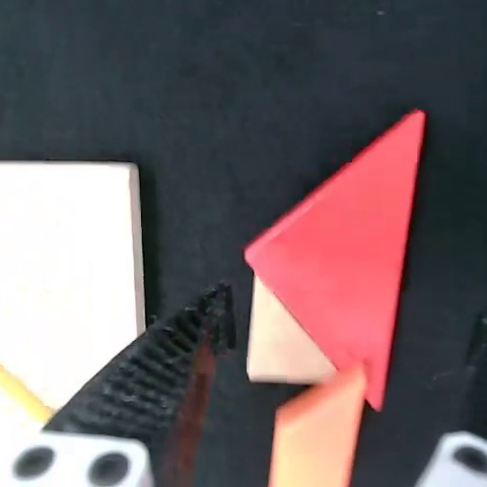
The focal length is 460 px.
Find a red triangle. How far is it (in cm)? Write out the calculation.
Pixel: (352, 254)
Endpoints: (256, 239), (402, 260)
Size in the image = sqrt((402 - 256)**2 + (260 - 239)**2) = 148 px
Physical size ~ 4.4 cm
Distance from the camera = focal length * physical size / size in the image = 460 * 4.4 / 148 = 13.7 cm
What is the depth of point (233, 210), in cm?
14.6
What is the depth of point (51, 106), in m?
0.143
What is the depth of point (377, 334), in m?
0.145
